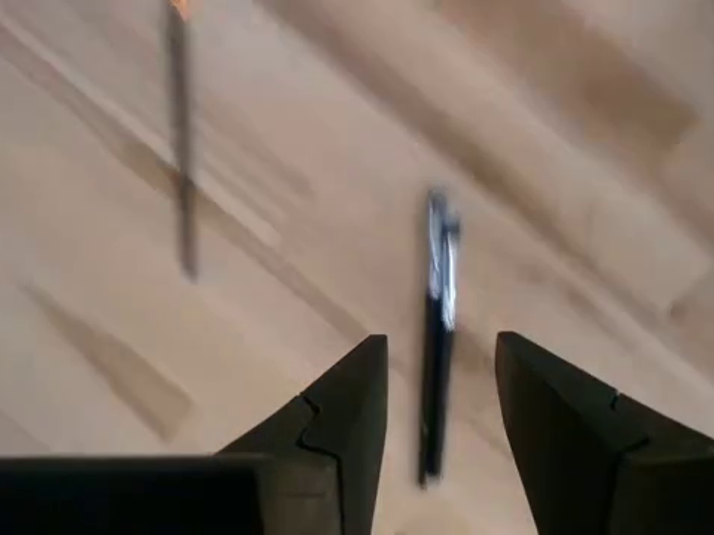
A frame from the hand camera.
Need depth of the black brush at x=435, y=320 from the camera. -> 23.3 cm
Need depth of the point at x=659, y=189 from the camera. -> 20.5 cm
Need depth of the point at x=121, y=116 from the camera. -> 25.3 cm
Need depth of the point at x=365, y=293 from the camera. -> 24.0 cm
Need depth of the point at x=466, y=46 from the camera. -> 21.5 cm
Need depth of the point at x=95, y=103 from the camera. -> 25.5 cm
